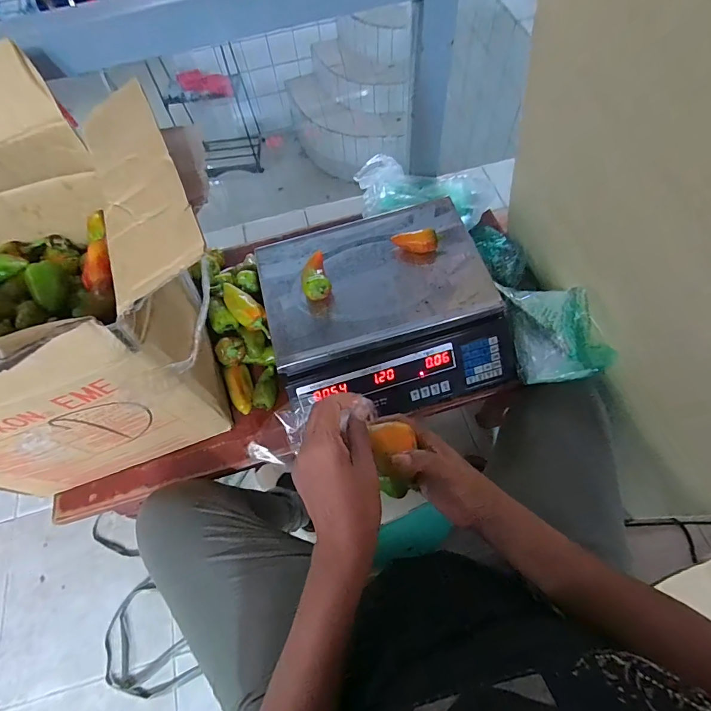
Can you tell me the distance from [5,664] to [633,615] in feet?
4.05

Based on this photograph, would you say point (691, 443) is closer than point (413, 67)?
Yes

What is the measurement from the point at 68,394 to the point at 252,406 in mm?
269

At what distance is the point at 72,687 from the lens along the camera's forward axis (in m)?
0.84

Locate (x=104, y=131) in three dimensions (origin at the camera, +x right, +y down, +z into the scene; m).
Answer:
(-0.271, -0.243, 0.424)

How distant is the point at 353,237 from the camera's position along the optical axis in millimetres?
630

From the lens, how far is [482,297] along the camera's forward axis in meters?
0.56

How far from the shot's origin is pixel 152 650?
861mm

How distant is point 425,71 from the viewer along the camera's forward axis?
618 millimetres

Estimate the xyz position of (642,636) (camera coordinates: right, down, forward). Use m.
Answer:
(0.229, 0.224, 0.313)

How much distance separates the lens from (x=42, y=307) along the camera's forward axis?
1.632 feet

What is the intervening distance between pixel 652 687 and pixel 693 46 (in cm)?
42.1

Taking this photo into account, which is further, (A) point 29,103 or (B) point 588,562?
(A) point 29,103

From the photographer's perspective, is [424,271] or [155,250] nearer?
[155,250]

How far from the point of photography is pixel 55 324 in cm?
30.1

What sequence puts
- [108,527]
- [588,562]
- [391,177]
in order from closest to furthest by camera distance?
[588,562]
[391,177]
[108,527]

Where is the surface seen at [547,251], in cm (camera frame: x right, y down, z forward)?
(29.9, -16.2, 61.1)

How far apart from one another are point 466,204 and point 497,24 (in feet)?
0.83

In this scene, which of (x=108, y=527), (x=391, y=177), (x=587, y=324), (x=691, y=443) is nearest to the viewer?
(x=691, y=443)

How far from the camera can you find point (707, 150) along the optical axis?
0.30 m

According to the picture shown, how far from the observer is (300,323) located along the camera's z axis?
579mm

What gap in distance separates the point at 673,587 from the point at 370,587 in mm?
491

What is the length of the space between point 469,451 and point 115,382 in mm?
840
